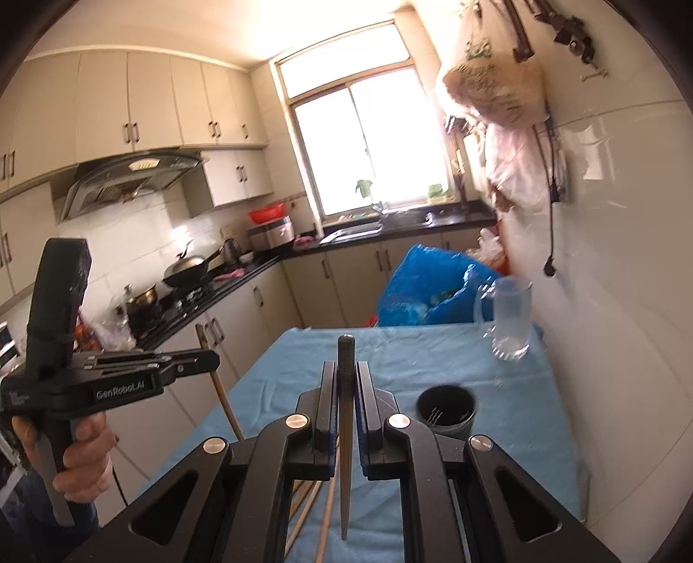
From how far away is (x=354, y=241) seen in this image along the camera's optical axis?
1601 millimetres

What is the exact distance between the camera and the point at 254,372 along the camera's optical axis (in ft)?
2.130

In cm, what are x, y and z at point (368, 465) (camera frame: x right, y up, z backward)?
(0.8, -4.8, -6.5)

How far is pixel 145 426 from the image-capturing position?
79.7 cm

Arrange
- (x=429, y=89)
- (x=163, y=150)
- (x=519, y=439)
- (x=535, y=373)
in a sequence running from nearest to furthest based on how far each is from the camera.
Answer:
(x=519, y=439) < (x=535, y=373) < (x=163, y=150) < (x=429, y=89)

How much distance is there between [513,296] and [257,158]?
2252 millimetres

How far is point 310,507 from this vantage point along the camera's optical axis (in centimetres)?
28.7

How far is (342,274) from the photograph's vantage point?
1.727m

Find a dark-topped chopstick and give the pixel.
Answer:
[345, 433]

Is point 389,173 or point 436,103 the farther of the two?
point 389,173

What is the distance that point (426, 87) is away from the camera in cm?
144.5

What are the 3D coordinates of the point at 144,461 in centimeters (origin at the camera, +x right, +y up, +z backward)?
(-84.4, -68.9, -73.5)

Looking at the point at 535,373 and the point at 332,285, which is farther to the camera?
the point at 332,285

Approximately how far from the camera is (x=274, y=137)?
1.967m

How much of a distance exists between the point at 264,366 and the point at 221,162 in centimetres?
165.6

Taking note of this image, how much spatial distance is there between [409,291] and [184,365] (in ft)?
2.607

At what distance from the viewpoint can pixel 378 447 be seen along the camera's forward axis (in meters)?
0.071

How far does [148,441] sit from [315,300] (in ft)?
4.663
